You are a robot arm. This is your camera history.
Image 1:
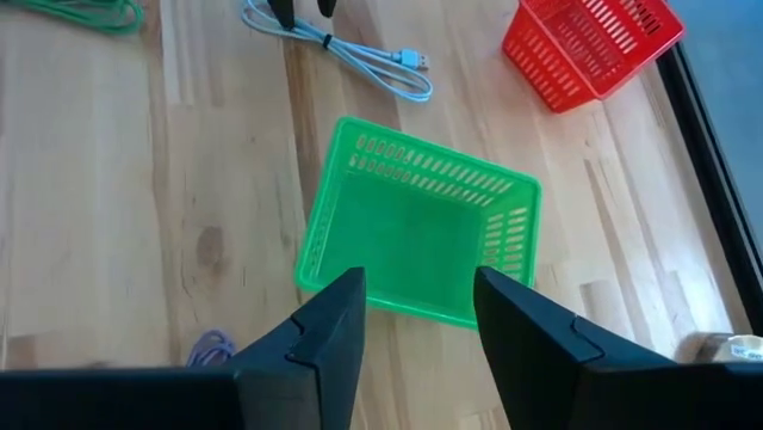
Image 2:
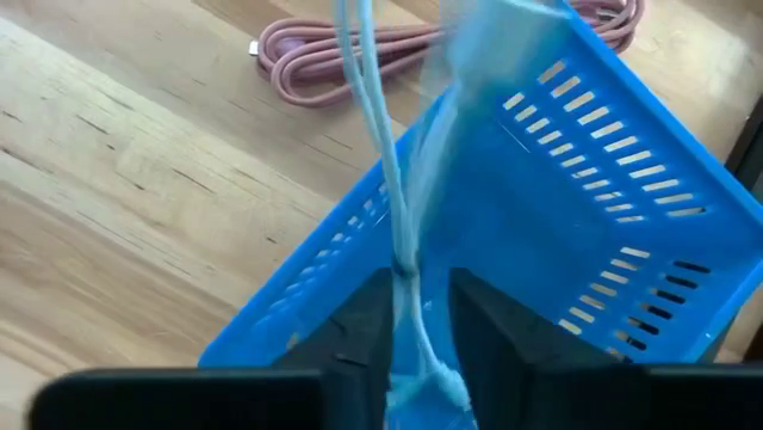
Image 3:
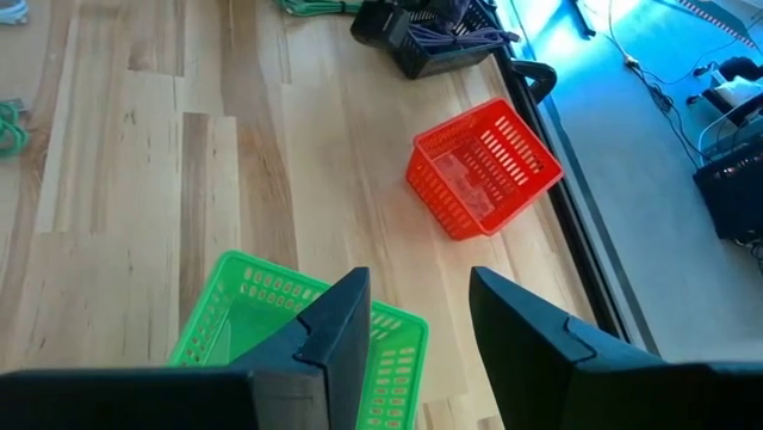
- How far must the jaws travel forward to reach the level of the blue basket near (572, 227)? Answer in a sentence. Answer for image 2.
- Moving straight along its axis, the tool tip reaches the level of the blue basket near (572, 227) after 6.2 centimetres.
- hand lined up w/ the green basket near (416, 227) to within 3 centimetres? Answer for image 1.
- No.
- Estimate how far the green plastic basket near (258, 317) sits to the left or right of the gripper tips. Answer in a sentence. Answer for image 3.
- The side-to-side move that centers the gripper on the green plastic basket near (258, 317) is 10.8 centimetres left.
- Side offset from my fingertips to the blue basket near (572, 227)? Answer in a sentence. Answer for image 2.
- To line the gripper up with the blue basket near (572, 227), it needs to move 7.1 centimetres right.
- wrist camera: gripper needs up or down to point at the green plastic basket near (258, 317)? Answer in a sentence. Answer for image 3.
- In image space, the end effector points at the green plastic basket near (258, 317) after moving down.
